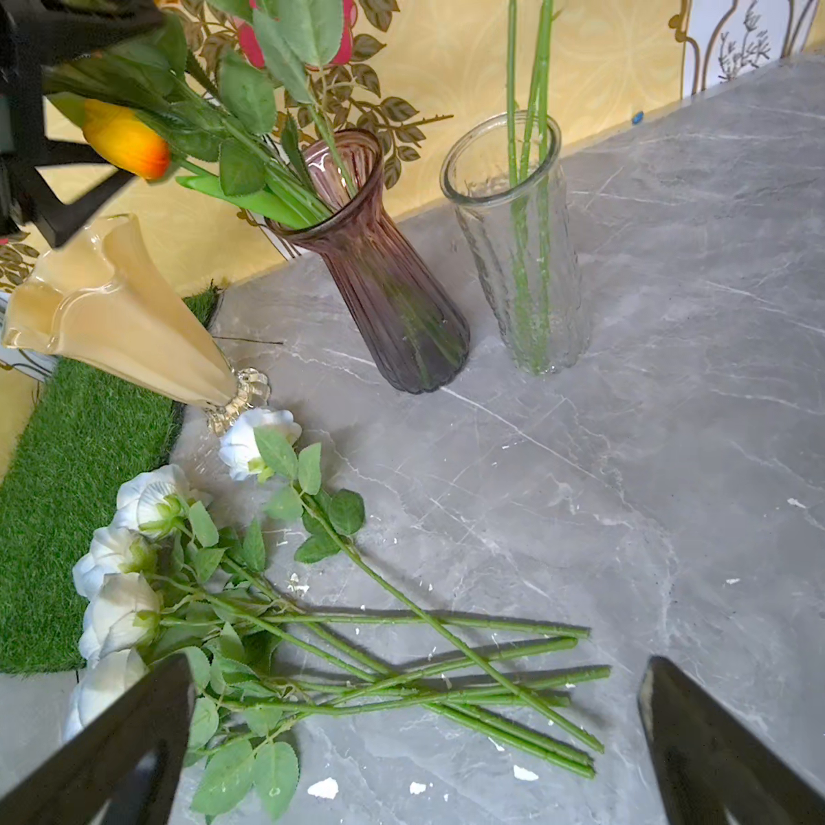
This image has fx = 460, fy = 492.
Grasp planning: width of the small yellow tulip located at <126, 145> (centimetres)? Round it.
3
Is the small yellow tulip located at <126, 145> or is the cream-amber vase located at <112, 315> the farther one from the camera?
cream-amber vase
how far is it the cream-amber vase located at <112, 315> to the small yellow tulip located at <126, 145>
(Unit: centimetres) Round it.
18
